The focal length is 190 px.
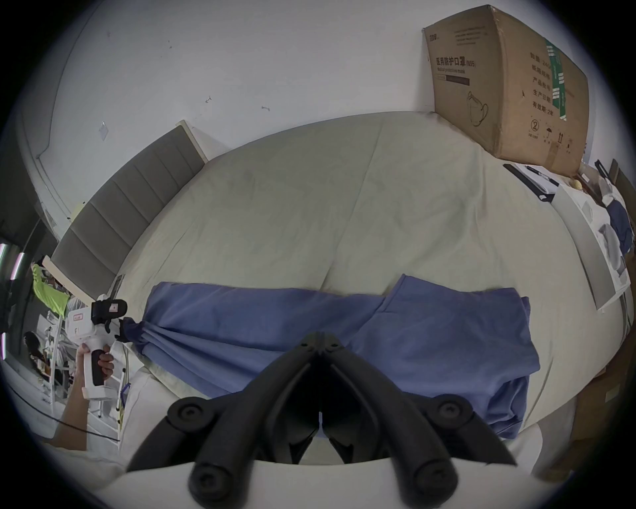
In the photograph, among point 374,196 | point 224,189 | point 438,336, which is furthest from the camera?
point 224,189

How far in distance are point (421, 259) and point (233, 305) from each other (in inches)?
10.78

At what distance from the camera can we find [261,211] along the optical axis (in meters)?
0.40

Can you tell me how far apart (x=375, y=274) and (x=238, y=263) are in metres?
0.23

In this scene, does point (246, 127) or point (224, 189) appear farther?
point (246, 127)

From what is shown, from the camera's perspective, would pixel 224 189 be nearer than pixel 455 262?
No

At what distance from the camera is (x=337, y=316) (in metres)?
0.21

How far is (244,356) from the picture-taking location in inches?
7.57

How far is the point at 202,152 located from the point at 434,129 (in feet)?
4.61

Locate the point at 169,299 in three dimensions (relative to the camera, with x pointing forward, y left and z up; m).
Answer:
(0.301, 0.302, -0.090)

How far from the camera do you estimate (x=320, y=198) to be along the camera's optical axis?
37.0 centimetres

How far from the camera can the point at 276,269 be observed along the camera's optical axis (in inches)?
11.28

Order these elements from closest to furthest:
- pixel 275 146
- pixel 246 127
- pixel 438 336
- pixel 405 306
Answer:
pixel 438 336 → pixel 405 306 → pixel 275 146 → pixel 246 127

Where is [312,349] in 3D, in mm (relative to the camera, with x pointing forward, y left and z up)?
(82, 3, -45)

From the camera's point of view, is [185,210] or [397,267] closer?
[397,267]

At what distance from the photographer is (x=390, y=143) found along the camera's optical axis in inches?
18.64

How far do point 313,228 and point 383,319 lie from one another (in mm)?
193

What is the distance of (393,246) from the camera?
25.6 cm

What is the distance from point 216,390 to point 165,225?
69.9cm

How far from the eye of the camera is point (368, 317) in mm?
196

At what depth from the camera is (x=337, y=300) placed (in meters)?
0.22

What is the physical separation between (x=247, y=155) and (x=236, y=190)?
36.4cm

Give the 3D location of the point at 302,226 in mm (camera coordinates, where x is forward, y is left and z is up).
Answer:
(331, 26, 50)
